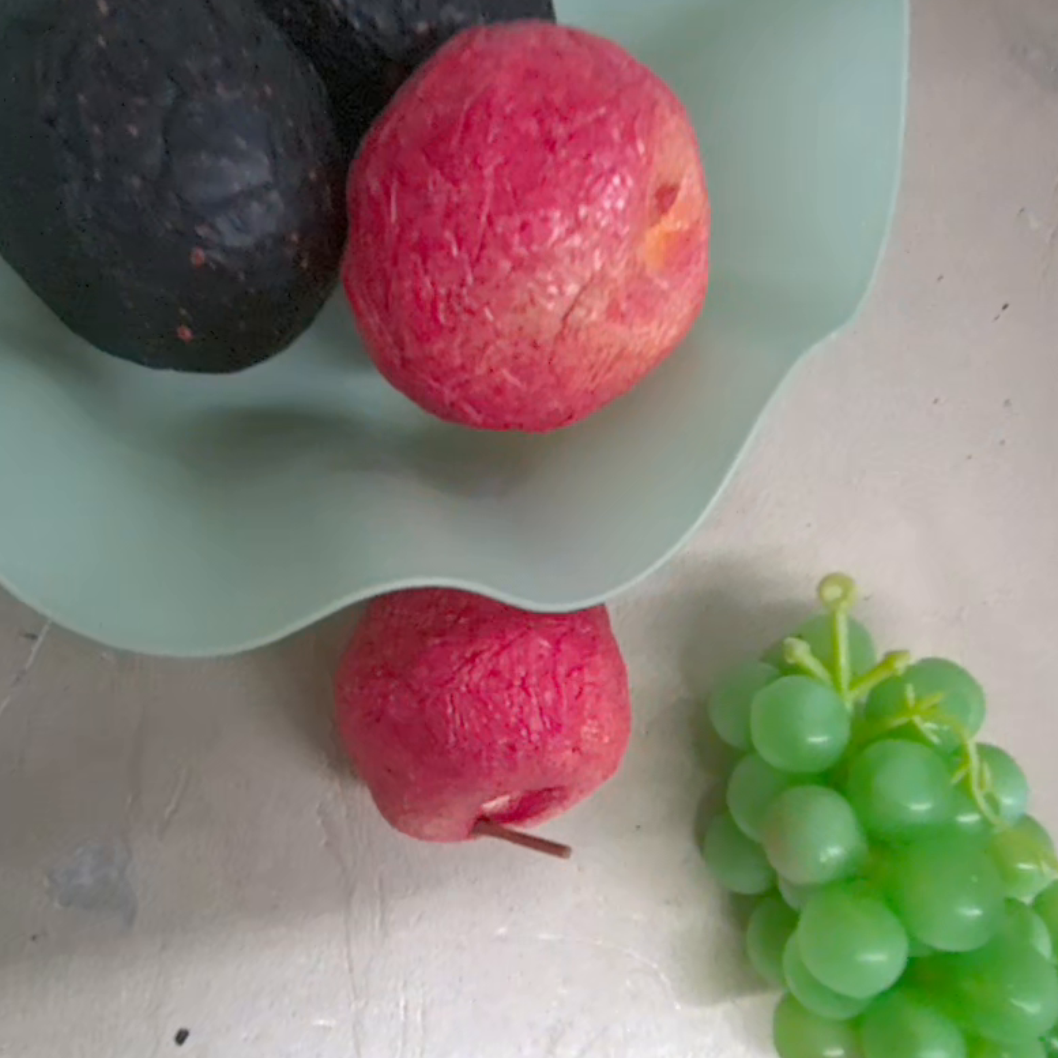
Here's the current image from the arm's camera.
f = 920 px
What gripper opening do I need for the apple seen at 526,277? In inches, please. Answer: 2.2 inches
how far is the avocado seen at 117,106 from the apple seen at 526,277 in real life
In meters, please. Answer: 0.064 meters
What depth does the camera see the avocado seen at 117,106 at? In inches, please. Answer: 5.3 inches
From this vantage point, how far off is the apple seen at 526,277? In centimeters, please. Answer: 13.4 centimeters
